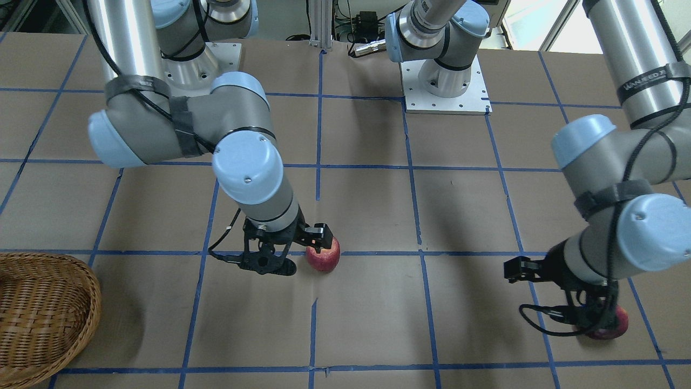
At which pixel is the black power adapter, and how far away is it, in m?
(365, 24), 2.236 m
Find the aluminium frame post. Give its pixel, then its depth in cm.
(320, 11), 109.0 cm
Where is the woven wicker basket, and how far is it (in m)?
(50, 305), 0.751 m
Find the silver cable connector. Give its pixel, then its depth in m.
(363, 49), 1.175 m
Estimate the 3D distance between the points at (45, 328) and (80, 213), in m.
0.259
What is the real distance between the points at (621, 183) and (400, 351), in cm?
50.7
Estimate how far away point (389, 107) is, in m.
1.085
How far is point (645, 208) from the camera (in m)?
0.390
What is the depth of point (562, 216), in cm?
93.6
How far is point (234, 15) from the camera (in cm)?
90.2
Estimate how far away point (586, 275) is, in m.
0.488
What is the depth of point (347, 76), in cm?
114.2
